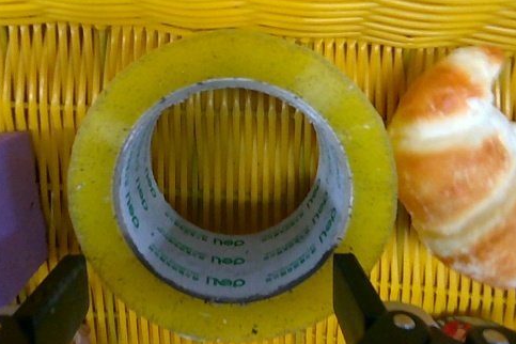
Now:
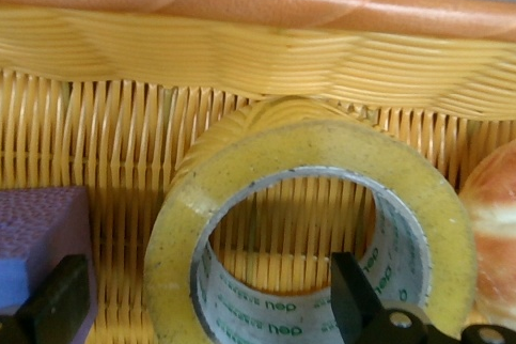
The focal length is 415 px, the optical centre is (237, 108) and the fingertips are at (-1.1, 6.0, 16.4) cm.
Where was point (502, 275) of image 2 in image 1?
[429, 191]
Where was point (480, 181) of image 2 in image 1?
[406, 101]
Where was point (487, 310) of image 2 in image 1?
[424, 234]
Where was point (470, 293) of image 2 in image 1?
[392, 201]
